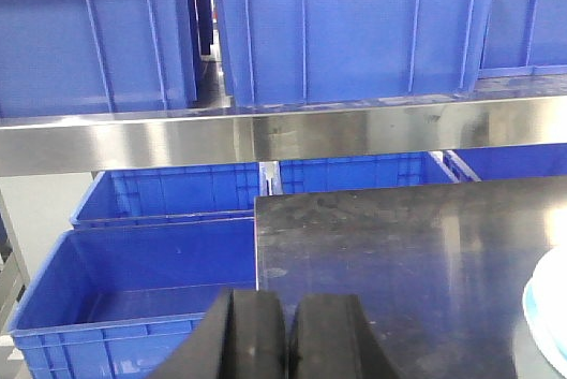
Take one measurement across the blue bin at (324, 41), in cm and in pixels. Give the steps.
Actual size ≈ 31.5 cm
Edges: (221, 41), (482, 41)
Apparent size = 482 - 221 = 261 px
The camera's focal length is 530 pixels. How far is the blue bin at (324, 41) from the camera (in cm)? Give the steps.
Depth = focal length · actual size / apparent size = 530 · 31.5 / 261 = 64.0 cm
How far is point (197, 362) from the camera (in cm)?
8.6
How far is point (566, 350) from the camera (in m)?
0.38
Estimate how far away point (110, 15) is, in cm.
59.8
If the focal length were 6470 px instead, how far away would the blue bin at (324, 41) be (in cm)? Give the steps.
Depth = focal length · actual size / apparent size = 6470 · 31.5 / 261 = 780.9 cm
